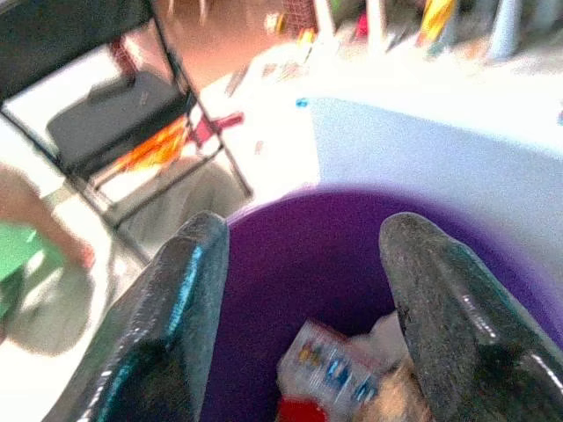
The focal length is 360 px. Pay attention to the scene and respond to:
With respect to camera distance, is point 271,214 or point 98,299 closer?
point 271,214

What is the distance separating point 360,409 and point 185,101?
2.782 ft

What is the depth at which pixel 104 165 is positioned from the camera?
0.93m

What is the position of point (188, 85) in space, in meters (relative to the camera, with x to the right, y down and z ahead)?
(-0.239, -0.328, 0.969)

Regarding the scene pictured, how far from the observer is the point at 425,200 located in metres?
0.27

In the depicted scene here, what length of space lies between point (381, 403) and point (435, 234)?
32.0 centimetres

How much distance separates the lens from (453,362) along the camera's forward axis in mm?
65

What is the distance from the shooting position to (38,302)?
1.16 meters

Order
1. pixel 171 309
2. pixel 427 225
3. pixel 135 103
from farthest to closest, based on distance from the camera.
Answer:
pixel 135 103 → pixel 427 225 → pixel 171 309

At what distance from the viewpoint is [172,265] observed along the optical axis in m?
0.07

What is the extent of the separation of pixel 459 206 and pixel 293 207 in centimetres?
13.2

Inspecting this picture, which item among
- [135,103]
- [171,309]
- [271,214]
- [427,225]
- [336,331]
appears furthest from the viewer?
[135,103]

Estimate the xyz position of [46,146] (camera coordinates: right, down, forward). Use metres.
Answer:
(-0.576, -0.152, 0.898)

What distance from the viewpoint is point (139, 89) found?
3.292 feet

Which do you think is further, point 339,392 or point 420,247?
point 339,392

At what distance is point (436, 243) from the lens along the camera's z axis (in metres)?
0.08

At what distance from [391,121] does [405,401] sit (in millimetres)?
251

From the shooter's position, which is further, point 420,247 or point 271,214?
point 271,214

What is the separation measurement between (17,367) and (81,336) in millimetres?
195

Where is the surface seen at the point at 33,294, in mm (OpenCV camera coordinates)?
(-799, 288, 1185)

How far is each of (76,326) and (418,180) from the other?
107.2 centimetres

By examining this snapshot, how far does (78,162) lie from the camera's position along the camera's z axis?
882 millimetres

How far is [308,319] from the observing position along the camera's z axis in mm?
397
